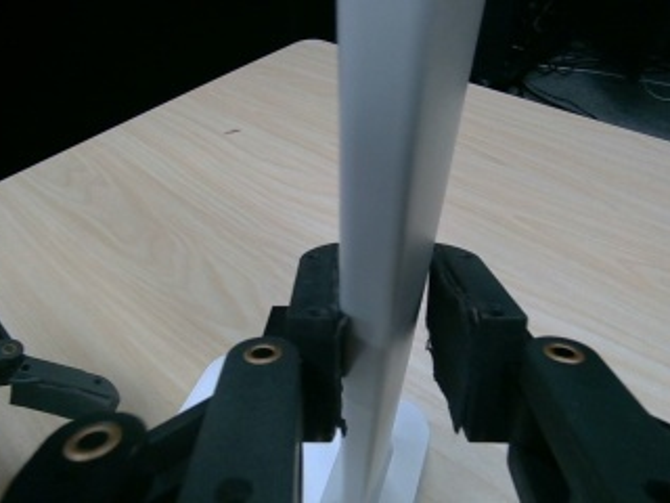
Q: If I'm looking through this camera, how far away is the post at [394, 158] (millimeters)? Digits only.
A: 58
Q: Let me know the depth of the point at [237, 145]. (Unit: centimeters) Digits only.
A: 42.5
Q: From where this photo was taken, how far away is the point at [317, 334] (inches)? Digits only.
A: 3.0
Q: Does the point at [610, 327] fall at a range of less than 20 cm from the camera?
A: nope
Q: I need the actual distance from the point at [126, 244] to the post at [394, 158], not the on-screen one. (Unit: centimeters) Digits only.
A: 32.5
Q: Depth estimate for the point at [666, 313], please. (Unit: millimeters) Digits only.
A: 263
